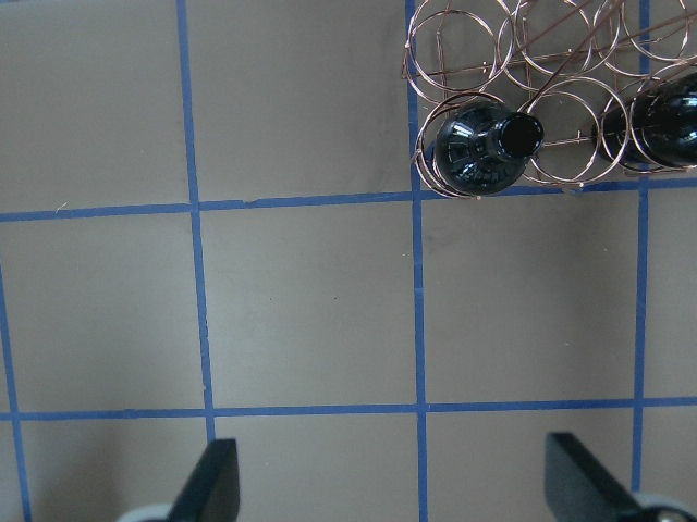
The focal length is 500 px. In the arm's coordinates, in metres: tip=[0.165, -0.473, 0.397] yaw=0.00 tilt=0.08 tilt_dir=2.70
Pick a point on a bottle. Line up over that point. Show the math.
Bottle: pixel (494, 141)
Going straight down, the gripper lands at: (388, 291)
Gap right in the picture ≈ 0.064 m
Gap up in the picture ≈ 0.120 m
Picture right, in the arm's axes = (cos(yaw), sin(yaw)) = (cos(0.00), sin(0.00)) = (1.000, 0.000)
Picture up, in the arm's axes = (-sin(yaw), cos(yaw)) = (0.000, 1.000)
Move = gap right × picture right + gap up × picture up = 0.064 × (1.000, 0.000) + 0.120 × (0.000, 1.000) = (0.064, 0.120) m
Target = tip + move = (0.165, -0.473) + (0.064, 0.120) = (0.229, -0.353) m
Length of the move = √(0.064² + 0.120²) = 0.136 m
Already lined up (within 0.02 m)? 0.136 ≥ 0.02, so no
